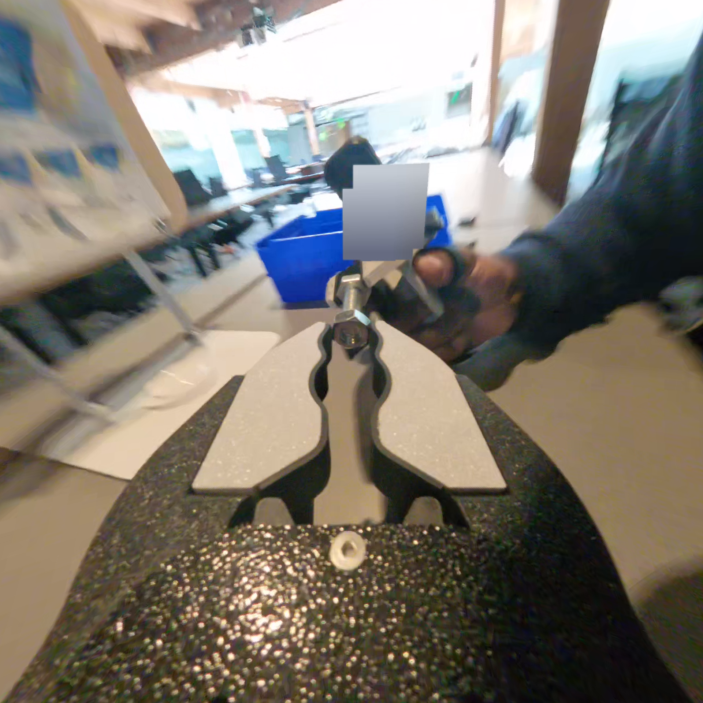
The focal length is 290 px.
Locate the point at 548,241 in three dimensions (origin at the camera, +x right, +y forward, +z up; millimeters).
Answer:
(185, 277, 103)

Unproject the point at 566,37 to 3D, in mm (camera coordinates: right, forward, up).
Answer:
(880, 1207, 1283)

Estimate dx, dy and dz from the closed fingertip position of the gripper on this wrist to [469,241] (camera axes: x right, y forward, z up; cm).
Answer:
(23.1, 43.3, 20.3)

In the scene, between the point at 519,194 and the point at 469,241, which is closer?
the point at 469,241

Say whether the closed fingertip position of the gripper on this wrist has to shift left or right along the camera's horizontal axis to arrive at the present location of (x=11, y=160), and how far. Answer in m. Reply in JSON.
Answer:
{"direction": "left", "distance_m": 0.284}

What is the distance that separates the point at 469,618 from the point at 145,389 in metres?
0.39

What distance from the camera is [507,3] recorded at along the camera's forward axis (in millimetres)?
4164

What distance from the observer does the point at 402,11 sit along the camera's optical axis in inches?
175.75

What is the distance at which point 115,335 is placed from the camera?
0.52 m

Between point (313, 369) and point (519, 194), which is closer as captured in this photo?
point (313, 369)

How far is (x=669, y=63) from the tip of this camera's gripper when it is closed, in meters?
4.36

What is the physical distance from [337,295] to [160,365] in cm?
33.8

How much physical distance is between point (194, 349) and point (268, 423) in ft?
1.25

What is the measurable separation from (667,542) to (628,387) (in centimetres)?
12.1

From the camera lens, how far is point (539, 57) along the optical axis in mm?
4227

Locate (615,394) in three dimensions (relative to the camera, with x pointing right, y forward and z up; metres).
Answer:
(0.204, 0.228, -0.033)

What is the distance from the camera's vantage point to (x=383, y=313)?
0.23 meters

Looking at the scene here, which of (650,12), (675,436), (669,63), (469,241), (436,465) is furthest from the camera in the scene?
(650,12)

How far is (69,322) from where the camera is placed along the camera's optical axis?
1615 mm

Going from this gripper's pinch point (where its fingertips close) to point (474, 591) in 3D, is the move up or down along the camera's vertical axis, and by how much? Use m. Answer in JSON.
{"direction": "down", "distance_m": 0.048}

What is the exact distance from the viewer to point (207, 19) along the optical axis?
4.75 meters

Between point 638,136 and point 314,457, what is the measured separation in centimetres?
41.4

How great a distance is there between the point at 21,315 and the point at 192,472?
2.11m

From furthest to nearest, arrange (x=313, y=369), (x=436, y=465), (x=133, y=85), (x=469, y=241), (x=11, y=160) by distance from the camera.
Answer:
1. (x=133, y=85)
2. (x=469, y=241)
3. (x=11, y=160)
4. (x=313, y=369)
5. (x=436, y=465)

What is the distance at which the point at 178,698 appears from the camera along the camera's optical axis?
0.04 meters

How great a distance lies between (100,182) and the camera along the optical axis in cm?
30.3

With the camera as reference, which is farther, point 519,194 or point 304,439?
point 519,194
